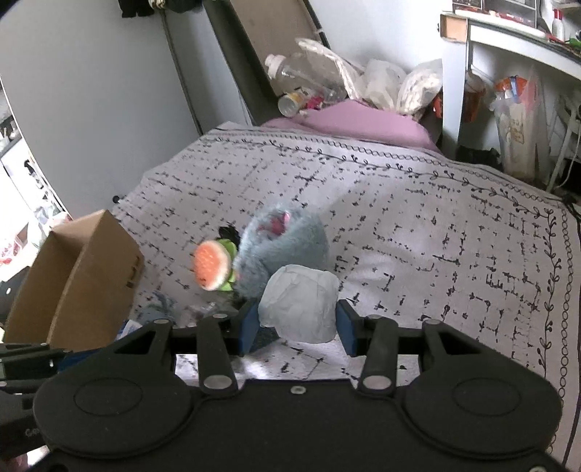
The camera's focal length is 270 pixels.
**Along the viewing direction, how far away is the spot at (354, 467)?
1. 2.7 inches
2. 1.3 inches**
2

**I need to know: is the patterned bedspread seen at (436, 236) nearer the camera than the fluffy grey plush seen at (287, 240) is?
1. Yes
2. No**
2

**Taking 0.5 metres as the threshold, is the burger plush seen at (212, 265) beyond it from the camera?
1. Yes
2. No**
2

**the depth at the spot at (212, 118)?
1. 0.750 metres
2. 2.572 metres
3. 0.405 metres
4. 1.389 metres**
4

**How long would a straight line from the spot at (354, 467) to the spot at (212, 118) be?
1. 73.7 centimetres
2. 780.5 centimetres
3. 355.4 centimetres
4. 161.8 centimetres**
4

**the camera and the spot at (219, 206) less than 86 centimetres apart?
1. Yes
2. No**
1

